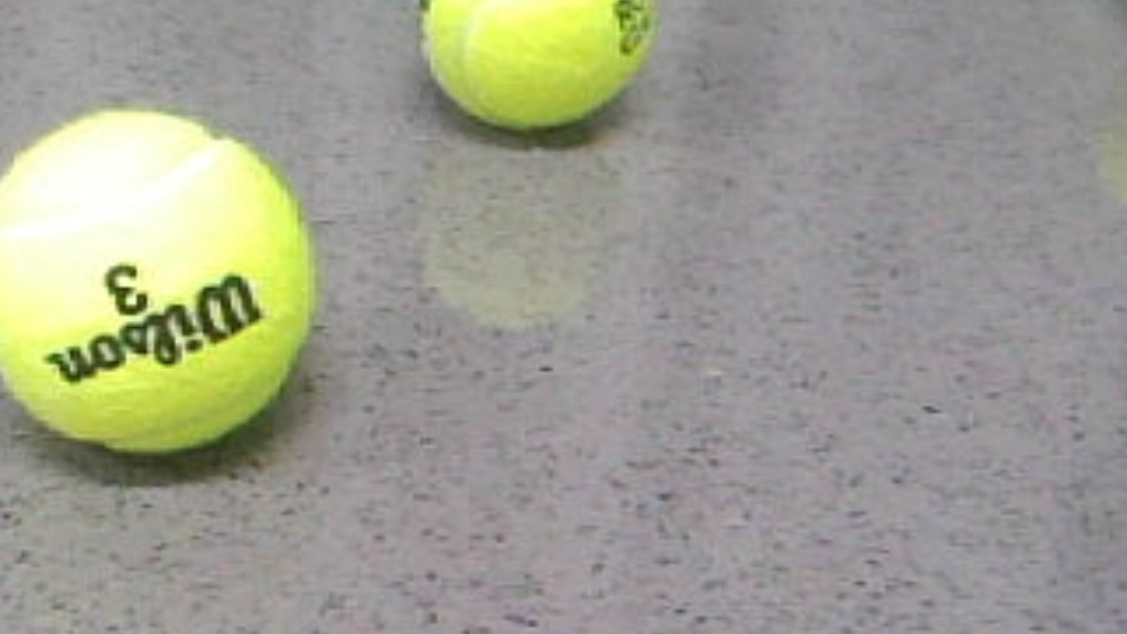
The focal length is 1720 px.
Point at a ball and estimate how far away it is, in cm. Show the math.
Location: (141, 267)
Opposite edges: (89, 439), (194, 123)
Apparent span = √((194 − 89)² + (439 − 123)²) = 333 px
Real span ≈ 6.4 cm
Depth = focal length × real span ÷ apparent span = 1720 × 6.4 ÷ 333 = 33.1 cm
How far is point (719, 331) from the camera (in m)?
0.404
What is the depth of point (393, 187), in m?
0.458
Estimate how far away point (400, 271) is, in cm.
42.2
